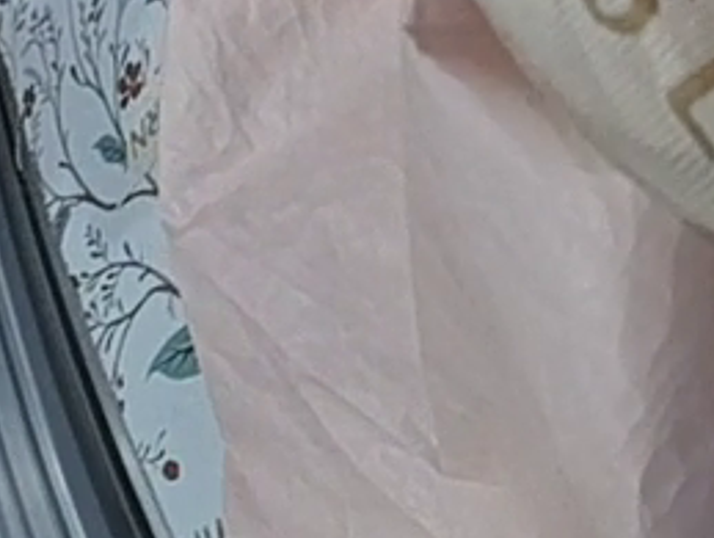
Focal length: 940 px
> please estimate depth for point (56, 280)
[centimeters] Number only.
32.2
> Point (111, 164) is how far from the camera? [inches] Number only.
11.7
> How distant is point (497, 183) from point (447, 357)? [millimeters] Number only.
29
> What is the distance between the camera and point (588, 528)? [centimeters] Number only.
8.7
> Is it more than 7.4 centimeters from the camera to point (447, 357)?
yep
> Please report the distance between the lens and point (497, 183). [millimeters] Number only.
88
